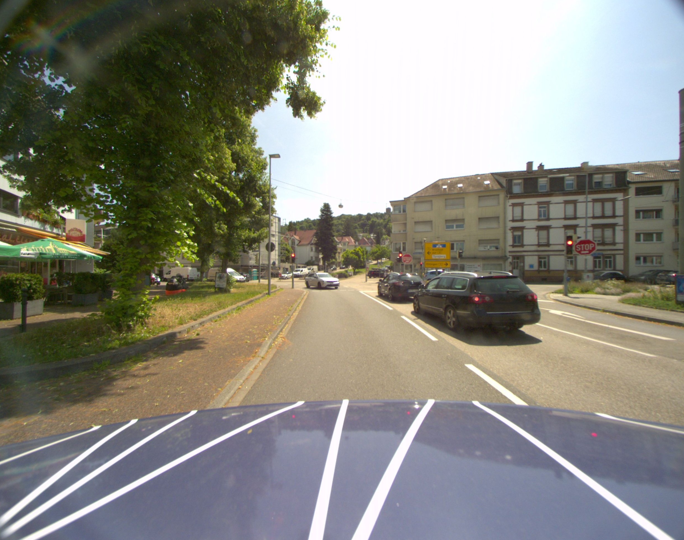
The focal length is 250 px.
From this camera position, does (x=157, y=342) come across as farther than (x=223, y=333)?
No

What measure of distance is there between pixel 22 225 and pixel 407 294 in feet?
69.9

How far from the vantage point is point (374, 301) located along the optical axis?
13548mm

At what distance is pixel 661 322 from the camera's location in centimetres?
712

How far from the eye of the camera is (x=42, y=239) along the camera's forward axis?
13341 mm

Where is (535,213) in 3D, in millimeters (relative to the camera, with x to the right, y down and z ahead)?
(24896, -7245, 32212)

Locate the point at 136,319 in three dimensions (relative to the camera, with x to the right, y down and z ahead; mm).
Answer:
(-4386, 1066, 5462)

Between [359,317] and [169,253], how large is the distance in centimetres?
595

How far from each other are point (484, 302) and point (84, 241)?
2246cm

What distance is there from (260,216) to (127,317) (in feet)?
60.8

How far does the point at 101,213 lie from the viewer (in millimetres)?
5564

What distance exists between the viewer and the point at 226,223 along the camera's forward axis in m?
15.3

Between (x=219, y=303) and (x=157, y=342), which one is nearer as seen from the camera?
(x=157, y=342)

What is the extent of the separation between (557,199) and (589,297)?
24720mm

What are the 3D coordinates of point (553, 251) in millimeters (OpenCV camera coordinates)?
(26851, -2323, 31663)

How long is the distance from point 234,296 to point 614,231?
43.0m

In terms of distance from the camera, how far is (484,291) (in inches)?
219

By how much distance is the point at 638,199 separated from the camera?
2997cm

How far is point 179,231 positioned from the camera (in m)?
5.95

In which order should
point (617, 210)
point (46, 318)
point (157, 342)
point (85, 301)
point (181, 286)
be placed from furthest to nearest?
point (617, 210) > point (181, 286) > point (85, 301) > point (46, 318) > point (157, 342)

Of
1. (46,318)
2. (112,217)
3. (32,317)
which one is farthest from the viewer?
(46,318)

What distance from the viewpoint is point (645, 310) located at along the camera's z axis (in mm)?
8790

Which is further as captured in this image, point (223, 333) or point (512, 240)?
point (512, 240)
